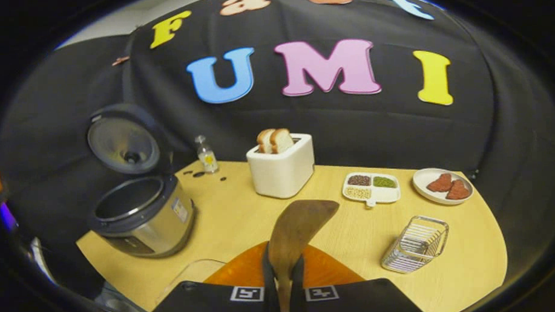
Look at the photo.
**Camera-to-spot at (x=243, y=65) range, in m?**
Estimated at 0.648 m.

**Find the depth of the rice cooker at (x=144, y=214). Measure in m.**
0.244 m, roughly.

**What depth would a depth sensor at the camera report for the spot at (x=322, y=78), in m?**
I'd say 0.584 m.

